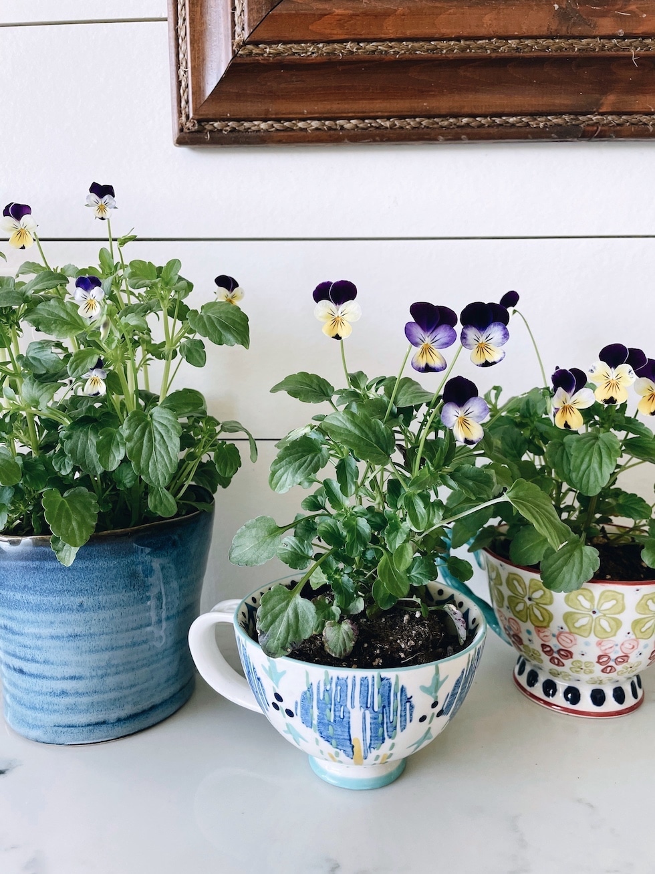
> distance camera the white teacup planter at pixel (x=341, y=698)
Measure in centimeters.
Approx. 47.9 centimeters
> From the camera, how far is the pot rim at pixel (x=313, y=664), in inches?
Approx. 18.9 inches
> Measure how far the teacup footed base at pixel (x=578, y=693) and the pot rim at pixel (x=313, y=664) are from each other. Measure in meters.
Approx. 0.179 meters
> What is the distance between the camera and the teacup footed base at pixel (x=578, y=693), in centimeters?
Approx. 58.1 centimeters
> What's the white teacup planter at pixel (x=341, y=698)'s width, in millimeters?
Approx. 119 millimeters
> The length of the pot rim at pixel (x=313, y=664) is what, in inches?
Approx. 4.7 inches
